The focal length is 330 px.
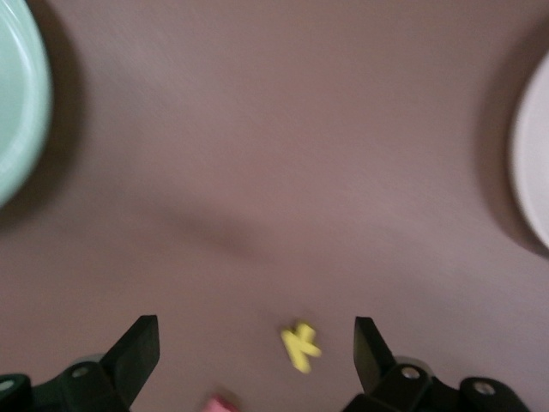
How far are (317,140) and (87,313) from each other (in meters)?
0.215

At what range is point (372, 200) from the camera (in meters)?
0.247

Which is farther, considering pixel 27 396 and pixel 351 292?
pixel 351 292

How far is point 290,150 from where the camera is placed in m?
0.239

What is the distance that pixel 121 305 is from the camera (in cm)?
24.9

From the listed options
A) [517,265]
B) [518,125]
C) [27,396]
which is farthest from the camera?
[517,265]

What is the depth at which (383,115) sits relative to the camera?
23.8cm

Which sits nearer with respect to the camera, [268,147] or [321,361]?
[268,147]

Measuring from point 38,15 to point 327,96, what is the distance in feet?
0.654

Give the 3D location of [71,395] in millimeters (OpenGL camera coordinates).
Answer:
(-57, -52, -92)

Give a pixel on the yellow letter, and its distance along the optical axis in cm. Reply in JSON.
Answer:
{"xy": [299, 346], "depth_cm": 25.2}

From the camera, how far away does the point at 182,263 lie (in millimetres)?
247

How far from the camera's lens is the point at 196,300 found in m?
0.251

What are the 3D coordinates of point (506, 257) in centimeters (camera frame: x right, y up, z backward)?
(18.0, -3.7, -25.8)

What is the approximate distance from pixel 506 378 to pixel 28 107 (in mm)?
411

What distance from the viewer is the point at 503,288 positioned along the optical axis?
26.2cm

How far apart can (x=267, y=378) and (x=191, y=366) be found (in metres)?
0.060

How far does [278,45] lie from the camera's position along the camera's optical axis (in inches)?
8.99
